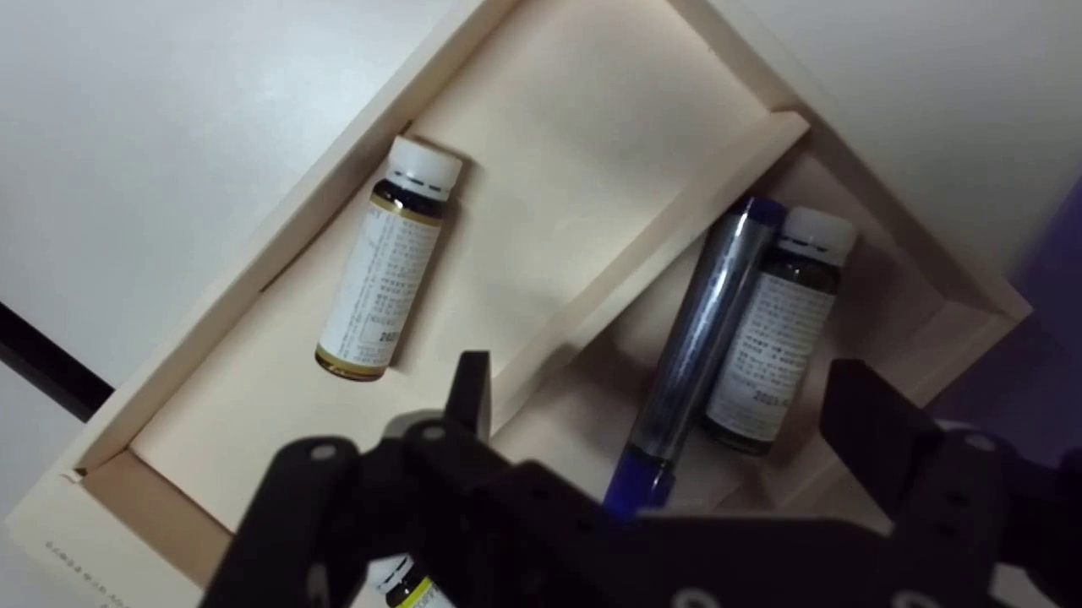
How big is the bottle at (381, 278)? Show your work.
Actual span ≈ 7.7 cm
Edges: (346, 377), (428, 147)
Span in the image = √((428 - 346)² + (377 - 147)²) = 244 px
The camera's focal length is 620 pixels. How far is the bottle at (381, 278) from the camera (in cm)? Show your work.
Depth = focal length · actual span / span in the image = 620 · 7.7 / 244 = 19.6 cm
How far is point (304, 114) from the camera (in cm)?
20.6
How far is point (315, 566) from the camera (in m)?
0.083
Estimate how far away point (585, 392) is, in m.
0.218
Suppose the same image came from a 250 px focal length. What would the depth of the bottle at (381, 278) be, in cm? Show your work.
Depth = focal length · actual span / span in the image = 250 · 7.7 / 244 = 7.9 cm
